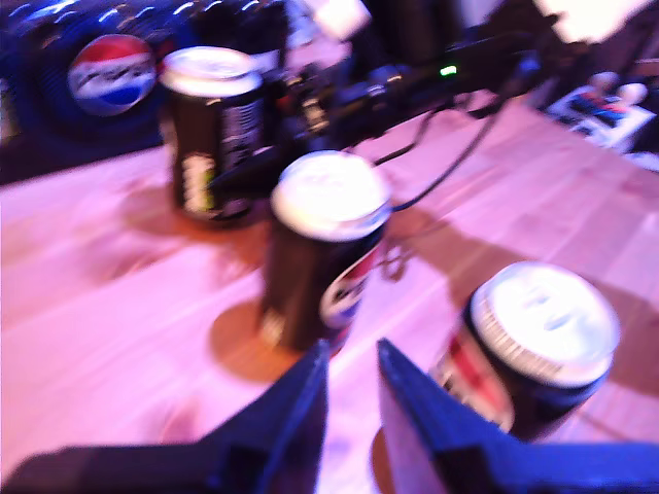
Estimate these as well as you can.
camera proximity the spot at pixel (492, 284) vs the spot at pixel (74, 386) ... the spot at pixel (492, 284)
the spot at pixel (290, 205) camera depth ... 23.1 cm
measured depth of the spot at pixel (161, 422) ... 24.9 cm
